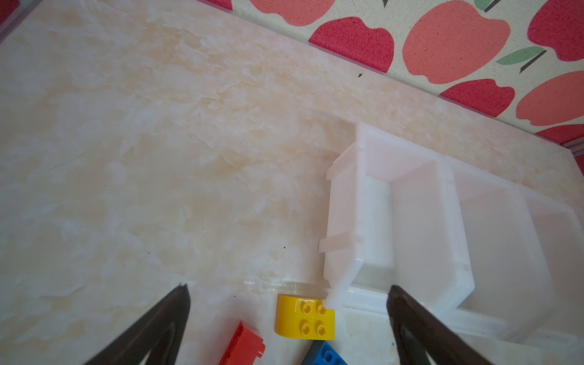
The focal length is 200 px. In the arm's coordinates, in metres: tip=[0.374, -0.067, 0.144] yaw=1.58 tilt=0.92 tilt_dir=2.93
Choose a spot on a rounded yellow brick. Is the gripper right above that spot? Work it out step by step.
Rounded yellow brick: at (304, 317)
Spot straight below the gripper: (250, 285)
Error right in the picture ~ 0.052 m
Error up in the picture ~ -0.025 m
Picture right, in the arm's axes = (cos(yaw), sin(yaw)) = (cos(1.58), sin(1.58)) = (-0.009, 1.000)
Picture up, in the arm's axes = (-sin(yaw), cos(yaw)) = (-1.000, -0.009)
Move = error right * picture right + error up * picture up = 0.052 * (-0.009, 1.000) + (-0.025) * (-1.000, -0.009) = (0.025, 0.052) m
Target = tip + move = (0.374, -0.067) + (0.025, 0.052) = (0.399, -0.015) m
Length of the move = sqrt(0.025**2 + 0.052**2) = 0.058 m
Lined up (within 0.02 m)? 0.058 >= 0.02, so no
